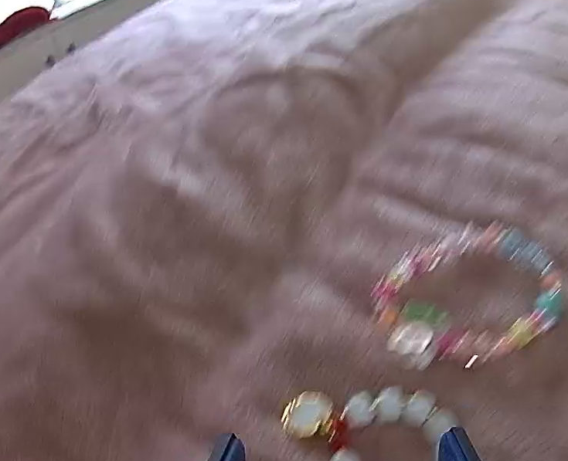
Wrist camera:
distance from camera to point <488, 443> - 14.1 cm.
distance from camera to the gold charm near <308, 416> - 16.0 cm.
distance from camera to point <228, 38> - 63.2 cm.
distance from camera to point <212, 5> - 84.8 cm.
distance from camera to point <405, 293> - 19.5 cm.
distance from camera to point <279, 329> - 19.8 cm.
